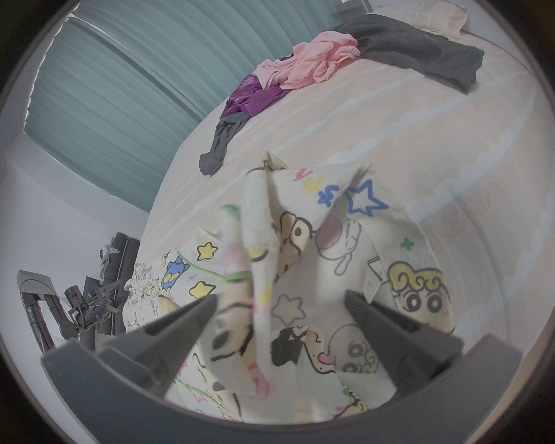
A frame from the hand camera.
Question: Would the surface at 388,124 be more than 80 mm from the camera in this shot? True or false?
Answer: True.

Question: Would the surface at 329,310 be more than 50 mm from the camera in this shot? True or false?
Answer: True.

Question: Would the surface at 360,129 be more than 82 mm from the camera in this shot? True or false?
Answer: True.

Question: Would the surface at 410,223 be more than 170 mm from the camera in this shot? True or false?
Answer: False.

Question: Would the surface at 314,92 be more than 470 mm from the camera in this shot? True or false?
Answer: False.

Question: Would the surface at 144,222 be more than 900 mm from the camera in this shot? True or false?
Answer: True.

